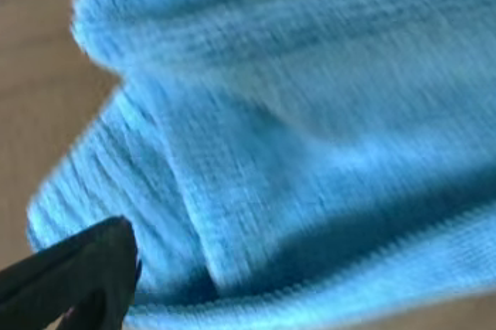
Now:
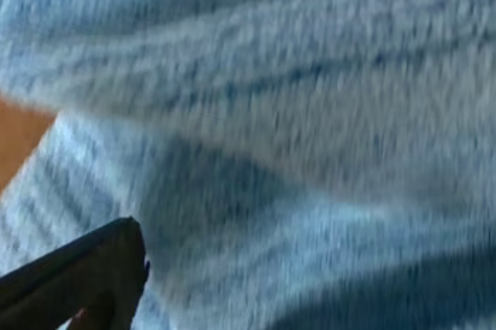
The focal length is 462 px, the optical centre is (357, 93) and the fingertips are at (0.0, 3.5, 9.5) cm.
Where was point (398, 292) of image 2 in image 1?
[374, 226]
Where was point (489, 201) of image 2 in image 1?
[439, 149]
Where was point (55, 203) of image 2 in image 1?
[112, 153]
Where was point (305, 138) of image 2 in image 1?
[303, 93]
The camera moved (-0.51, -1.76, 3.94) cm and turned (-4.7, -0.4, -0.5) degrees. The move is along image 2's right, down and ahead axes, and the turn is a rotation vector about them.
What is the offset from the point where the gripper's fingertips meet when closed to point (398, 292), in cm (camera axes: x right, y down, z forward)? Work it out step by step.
Same point in image 1: (374, 226)
Lens distortion: small
Corrected for the turn = (374, 226) rotated by (4.7, 0.4, 0.5) degrees = (376, 186)
Shift in y = 186 - 292 = -106 px
Pixels from centre = 186 - 93 = 93 px
Depth = (focal length * move down - pixels from centre * move ahead) / shift = (462 * (-1.76) - 93 * 3.94) / (-106) = (-813.12 - 366.42) / (-106) = -1179.54 / (-106) = 11.1 cm
Right of the camera = (x - centre x) * depth / focal length = (398 - 357) * 11.1 / 462 = 1.0 cm
Down from the camera = (y - centre y) * depth / focal length = (292 - 93) * 11.1 / 462 = 4.8 cm
From the fingertips = (right, down, depth) - fingertips = (1.0, 4.8, 11.1) - (0.0, 3.5, 9.5) = (1.0, 1.3, 1.6) cm
Between the fingers? no
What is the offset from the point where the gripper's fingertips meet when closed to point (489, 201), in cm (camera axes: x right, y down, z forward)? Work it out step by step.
Same point in image 1: (439, 149)
Lens distortion: small
Corrected for the turn = (439, 149) rotated by (4.7, 0.4, 0.5) degrees = (441, 112)
Shift in y = 112 - 201 = -89 px
Pixels from centre = 112 - 93 = 19 px
Depth = (focal length * move down - pixels from centre * move ahead) / shift = (462 * (-1.76) - 19 * 3.94) / (-89) = (-813.12 - 74.86) / (-89) = -887.98 / (-89) = 10.0 cm
Right of the camera = (x - centre x) * depth / focal length = (489 - 357) * 10.0 / 462 = 2.9 cm
Down from the camera = (y - centre y) * depth / focal length = (201 - 93) * 10.0 / 462 = 2.3 cm
From the fingertips = (right, down, depth) - fingertips = (2.9, 2.3, 10.0) - (0.0, 3.5, 9.5) = (2.9, -1.2, 0.5) cm
Between the fingers? maybe
